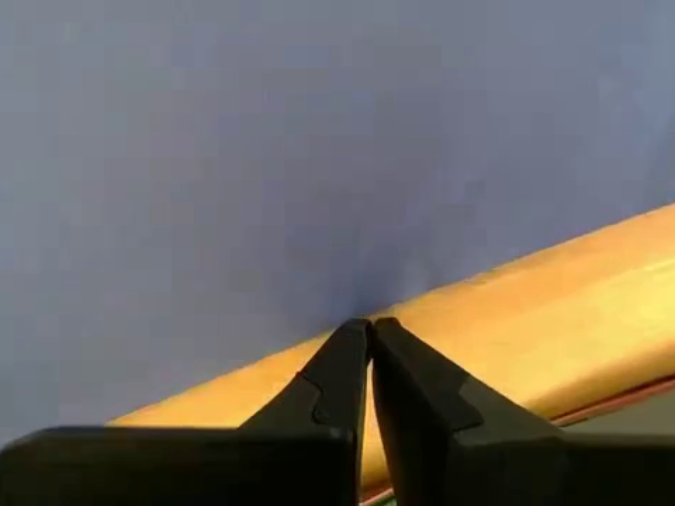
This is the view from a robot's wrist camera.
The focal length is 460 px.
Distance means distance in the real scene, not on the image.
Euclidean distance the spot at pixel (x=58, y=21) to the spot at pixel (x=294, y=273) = 71 mm
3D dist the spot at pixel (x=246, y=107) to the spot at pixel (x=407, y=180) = 39 mm
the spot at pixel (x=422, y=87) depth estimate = 98 mm
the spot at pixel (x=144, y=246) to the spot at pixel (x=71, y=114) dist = 32 mm
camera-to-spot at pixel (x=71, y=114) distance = 92 mm
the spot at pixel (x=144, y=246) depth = 103 mm
